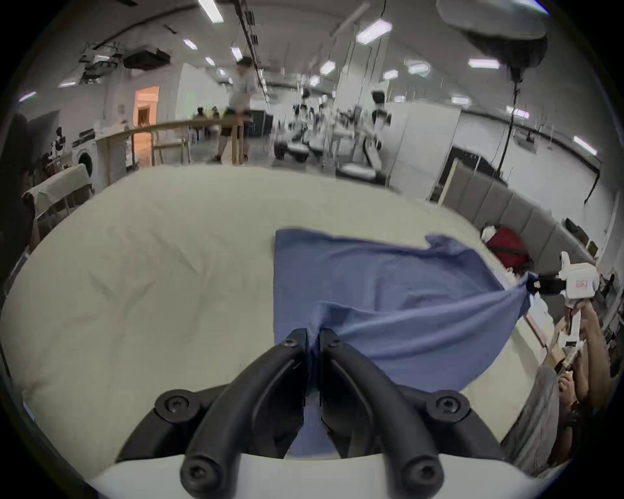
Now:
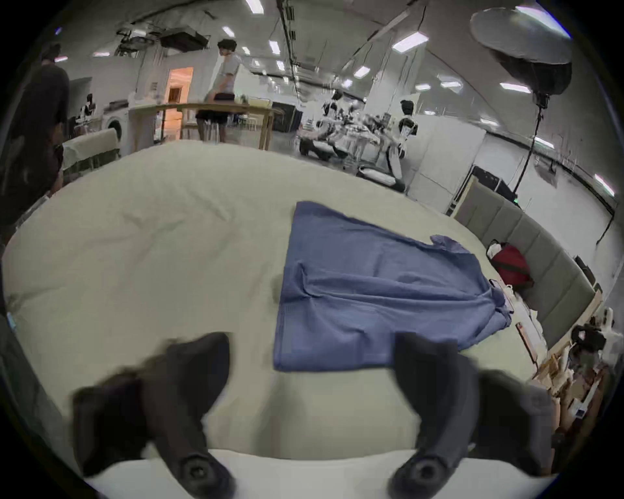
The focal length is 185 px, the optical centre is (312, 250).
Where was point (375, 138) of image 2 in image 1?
[350, 133]
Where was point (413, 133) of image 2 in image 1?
[388, 122]
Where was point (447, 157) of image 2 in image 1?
[424, 142]
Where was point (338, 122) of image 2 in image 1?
[310, 122]
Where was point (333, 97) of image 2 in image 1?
[302, 97]
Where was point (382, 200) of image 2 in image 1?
[368, 204]
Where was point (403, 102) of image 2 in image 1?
[373, 94]
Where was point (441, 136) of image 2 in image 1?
[415, 121]
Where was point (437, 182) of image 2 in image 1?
[418, 168]
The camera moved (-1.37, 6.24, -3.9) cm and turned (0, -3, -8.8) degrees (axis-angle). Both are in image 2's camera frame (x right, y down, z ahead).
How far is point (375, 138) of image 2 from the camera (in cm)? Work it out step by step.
Same point in image 1: (350, 133)
Lens distortion: too large to triangulate
Depth by eye ~ 318.5 cm
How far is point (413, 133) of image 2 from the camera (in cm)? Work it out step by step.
Same point in image 1: (388, 122)
Lens distortion: too large to triangulate
Depth by eye ~ 193.2 cm
